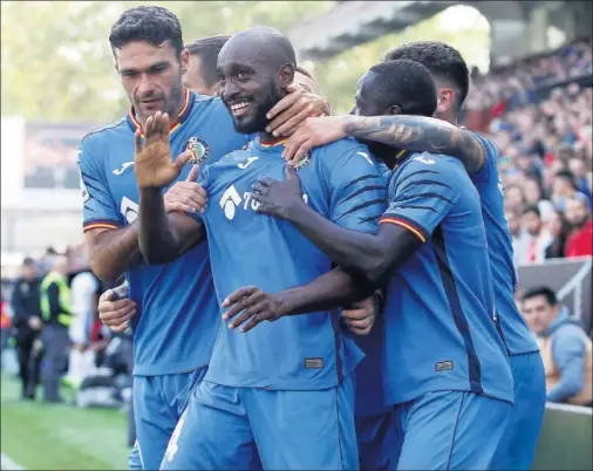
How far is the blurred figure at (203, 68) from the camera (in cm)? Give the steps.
Edge pixels: (212, 36), (200, 94)
Actual size ≈ 26.9 cm
Size in pixels = √((212 - 200)² + (94 - 36)²) = 59 px
Focal length ≈ 1410 px
Depth = focal length · actual size / size in pixels = 1410 · 26.9 / 59 = 642.9 cm
